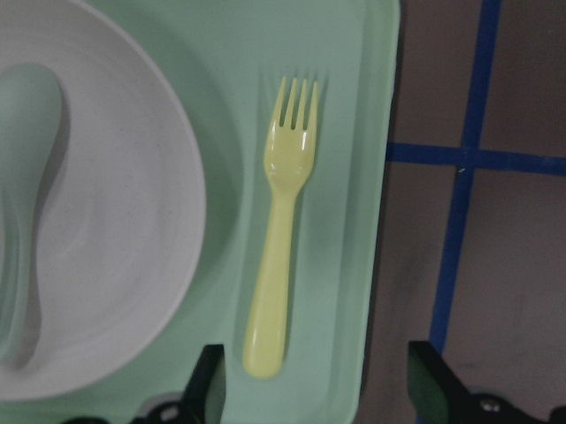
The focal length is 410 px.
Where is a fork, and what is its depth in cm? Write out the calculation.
Pixel: (292, 134)
Edge pixels: (260, 378), (295, 107)
Apparent span = √((295 − 260)² + (378 − 107)²) = 273 px
Actual span ≈ 14.5 cm
Depth = focal length × actual span / apparent span = 410 × 14.5 / 273 = 21.8 cm
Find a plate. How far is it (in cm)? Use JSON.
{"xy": [120, 223], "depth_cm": 21.5}
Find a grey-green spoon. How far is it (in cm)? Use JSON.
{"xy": [30, 93], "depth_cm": 20.0}
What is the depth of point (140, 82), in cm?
19.9
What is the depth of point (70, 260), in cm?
21.7
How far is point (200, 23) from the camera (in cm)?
20.6
